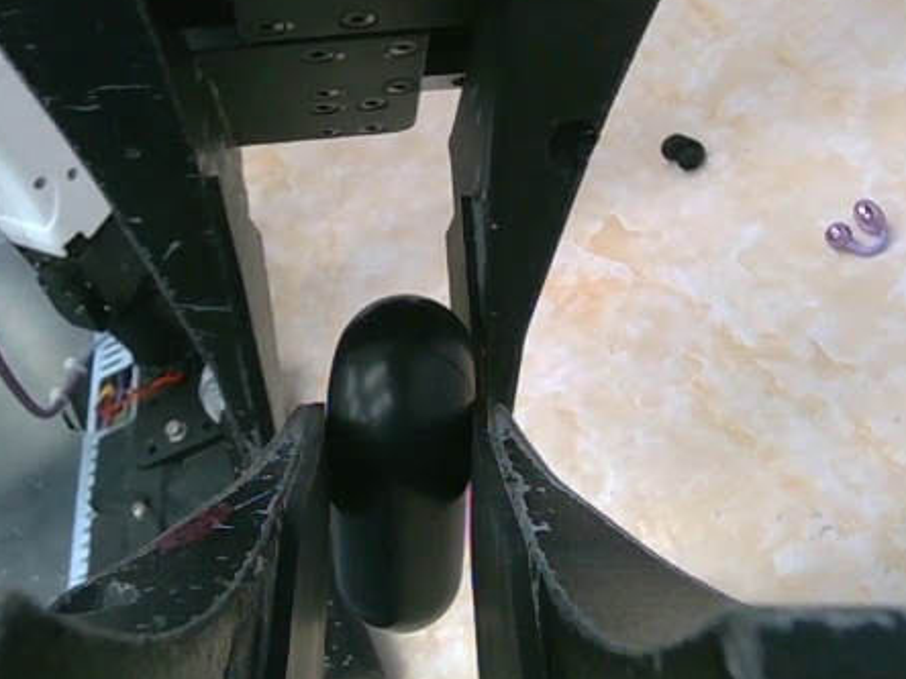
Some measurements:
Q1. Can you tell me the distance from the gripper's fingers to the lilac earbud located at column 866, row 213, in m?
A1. approximately 0.387 m

